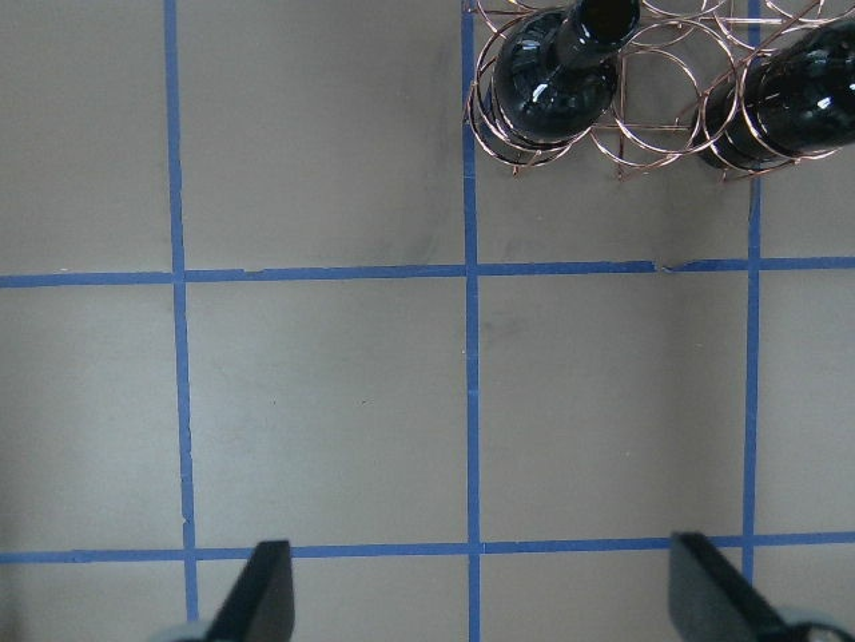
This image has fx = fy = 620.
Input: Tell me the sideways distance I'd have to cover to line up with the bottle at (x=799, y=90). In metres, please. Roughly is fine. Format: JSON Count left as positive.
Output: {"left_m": -0.20}
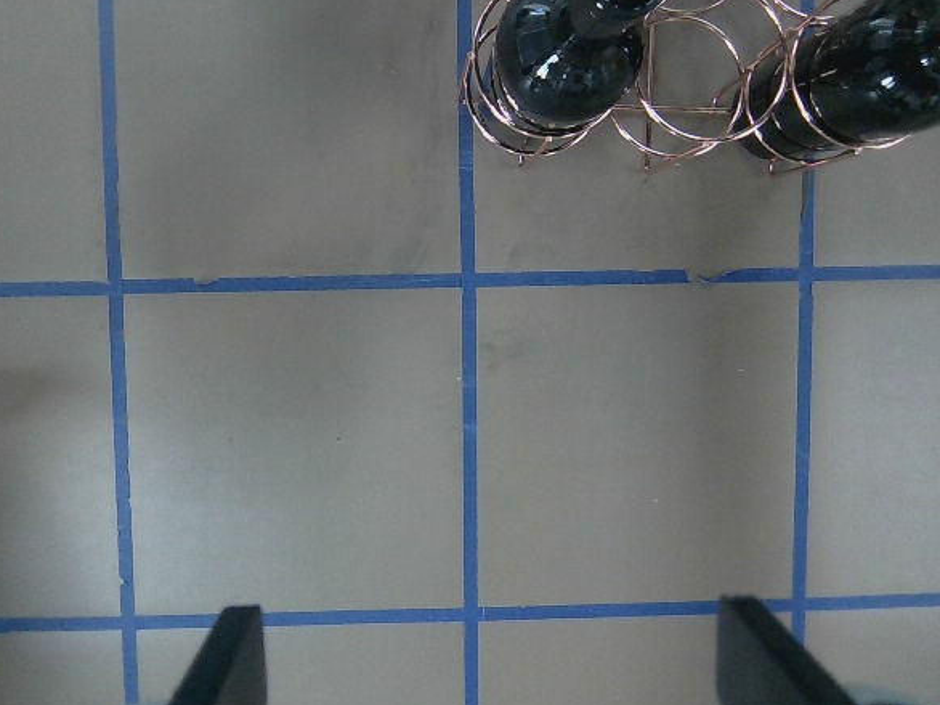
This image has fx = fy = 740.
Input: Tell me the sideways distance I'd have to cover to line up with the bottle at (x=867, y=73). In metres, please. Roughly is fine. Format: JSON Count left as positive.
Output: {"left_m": -0.20}
